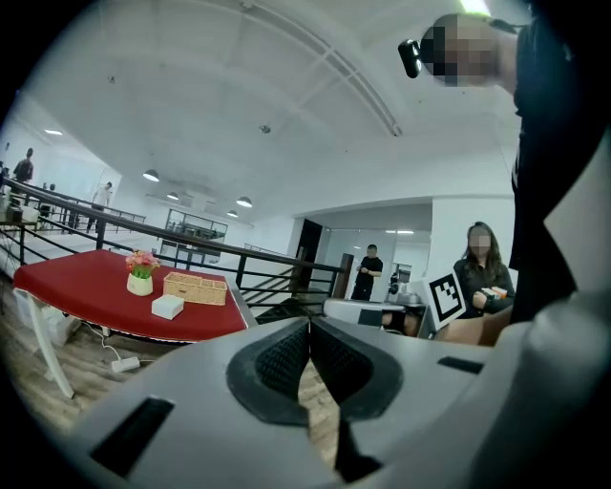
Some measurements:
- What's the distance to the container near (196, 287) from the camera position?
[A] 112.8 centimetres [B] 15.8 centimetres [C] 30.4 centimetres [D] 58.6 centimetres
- D
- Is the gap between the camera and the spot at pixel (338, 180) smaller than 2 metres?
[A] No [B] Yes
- A
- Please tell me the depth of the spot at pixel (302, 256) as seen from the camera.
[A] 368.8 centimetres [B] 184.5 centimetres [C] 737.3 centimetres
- A
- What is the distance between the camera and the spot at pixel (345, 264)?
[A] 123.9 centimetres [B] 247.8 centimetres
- B
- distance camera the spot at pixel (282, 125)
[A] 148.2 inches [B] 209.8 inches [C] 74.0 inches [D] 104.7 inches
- D
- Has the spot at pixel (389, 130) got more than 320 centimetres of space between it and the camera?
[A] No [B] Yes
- A
